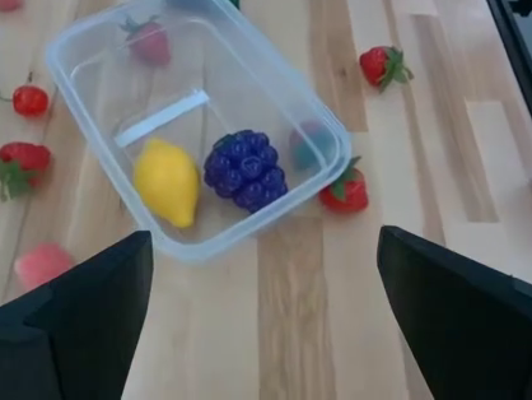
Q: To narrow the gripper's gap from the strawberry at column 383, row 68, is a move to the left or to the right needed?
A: right
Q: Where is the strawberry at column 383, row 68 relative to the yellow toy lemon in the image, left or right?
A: right
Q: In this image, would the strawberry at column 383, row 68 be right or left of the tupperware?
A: right
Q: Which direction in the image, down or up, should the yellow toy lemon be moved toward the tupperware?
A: up
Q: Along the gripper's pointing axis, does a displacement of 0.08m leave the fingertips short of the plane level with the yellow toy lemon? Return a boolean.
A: true
